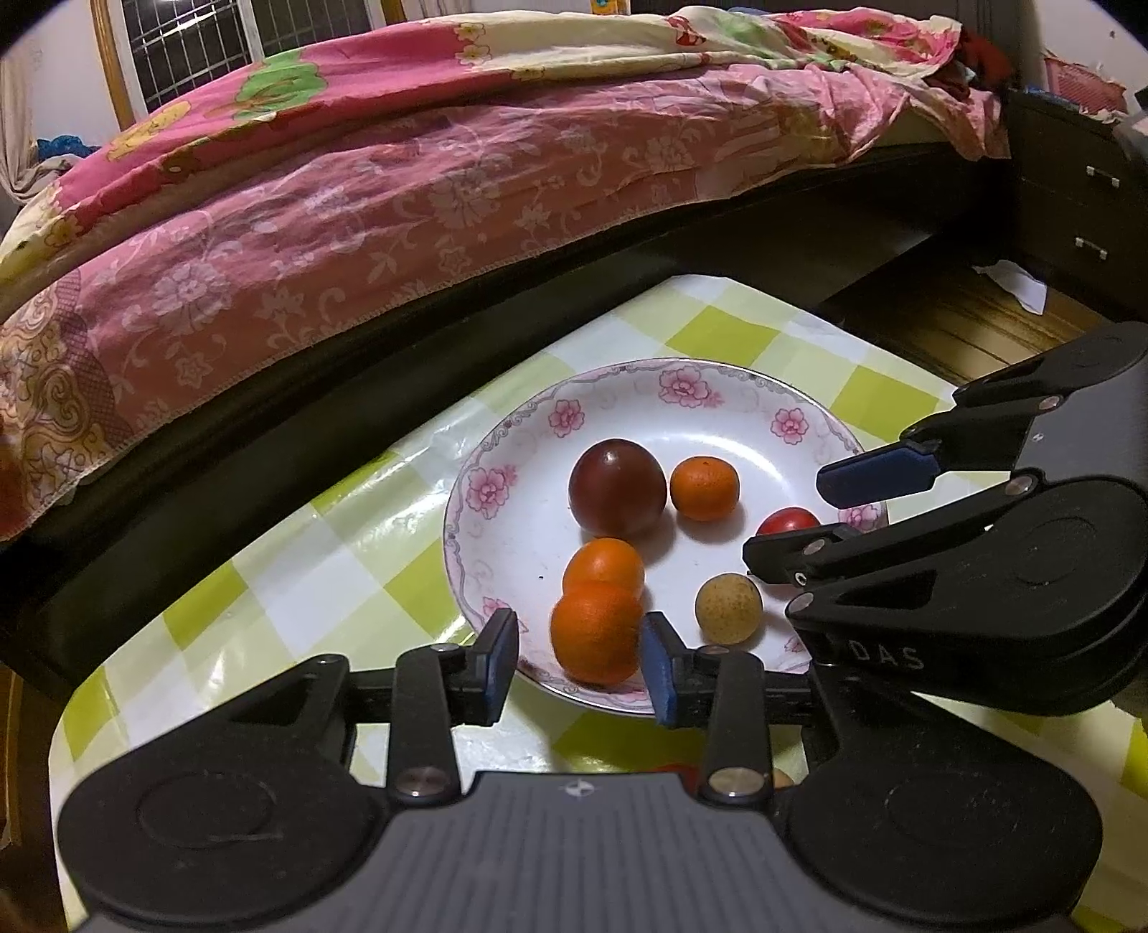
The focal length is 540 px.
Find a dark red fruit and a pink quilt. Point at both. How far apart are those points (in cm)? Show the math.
Dark red fruit: pixel (615, 481), depth ~ 21.4 cm
Pink quilt: pixel (217, 241), depth ~ 21.2 cm
Difference in the image plane ~ 24.4 cm
Depth difference = 21.4 - 21.2 = 0.2 cm
Distance = sqrt(difference in the image plane**2 + depth difference**2) = sqrt(24.4**2 + 0.2**2) = 24.4 cm
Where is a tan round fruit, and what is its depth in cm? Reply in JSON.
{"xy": [727, 607], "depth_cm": 18.3}
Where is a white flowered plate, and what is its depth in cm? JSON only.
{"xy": [511, 532], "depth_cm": 23.8}
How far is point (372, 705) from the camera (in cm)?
9.4
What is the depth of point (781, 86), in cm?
36.9
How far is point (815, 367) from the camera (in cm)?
29.8
